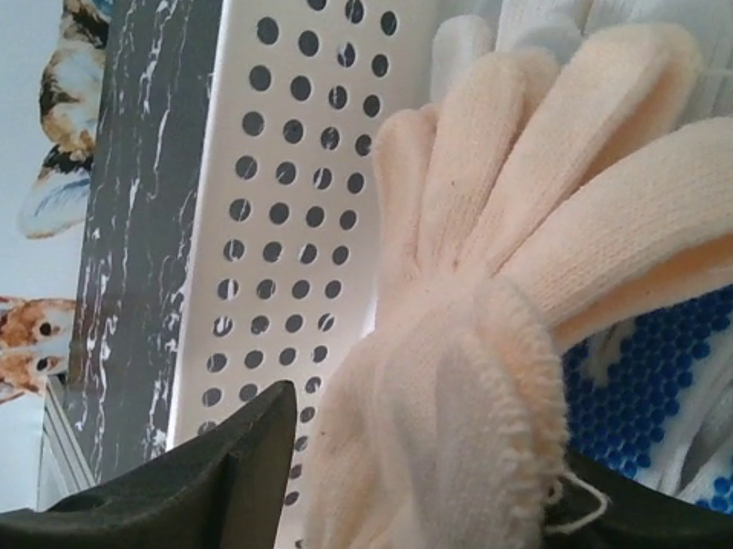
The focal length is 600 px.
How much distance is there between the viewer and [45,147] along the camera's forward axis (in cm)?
60.9

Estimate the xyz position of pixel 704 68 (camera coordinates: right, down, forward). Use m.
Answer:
(0.079, -0.048, 0.139)

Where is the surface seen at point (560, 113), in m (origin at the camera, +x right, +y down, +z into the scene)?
(0.043, -0.035, 0.134)

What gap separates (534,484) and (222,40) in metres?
0.169

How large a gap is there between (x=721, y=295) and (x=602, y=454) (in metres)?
0.049

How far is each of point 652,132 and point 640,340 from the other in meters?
0.049

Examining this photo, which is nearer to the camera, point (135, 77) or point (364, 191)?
point (364, 191)

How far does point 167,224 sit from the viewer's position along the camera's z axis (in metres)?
0.441

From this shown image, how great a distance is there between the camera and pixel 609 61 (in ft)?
0.422

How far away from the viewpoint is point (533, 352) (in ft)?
0.318

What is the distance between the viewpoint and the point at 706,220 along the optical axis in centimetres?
10.4

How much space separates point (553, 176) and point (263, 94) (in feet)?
0.379

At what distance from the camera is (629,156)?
0.116 m

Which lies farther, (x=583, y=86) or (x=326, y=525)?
(x=326, y=525)

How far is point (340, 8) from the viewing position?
21.3 cm

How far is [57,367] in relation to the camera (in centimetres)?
72.0

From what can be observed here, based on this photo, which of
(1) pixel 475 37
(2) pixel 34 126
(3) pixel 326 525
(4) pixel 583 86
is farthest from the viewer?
(2) pixel 34 126

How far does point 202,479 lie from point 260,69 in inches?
6.15

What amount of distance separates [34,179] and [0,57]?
0.380 ft

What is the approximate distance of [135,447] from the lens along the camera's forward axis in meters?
0.503

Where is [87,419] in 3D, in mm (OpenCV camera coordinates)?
(-281, 147, 604)

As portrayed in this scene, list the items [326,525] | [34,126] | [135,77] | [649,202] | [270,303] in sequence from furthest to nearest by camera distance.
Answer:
1. [34,126]
2. [135,77]
3. [270,303]
4. [326,525]
5. [649,202]

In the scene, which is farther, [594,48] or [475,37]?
[475,37]
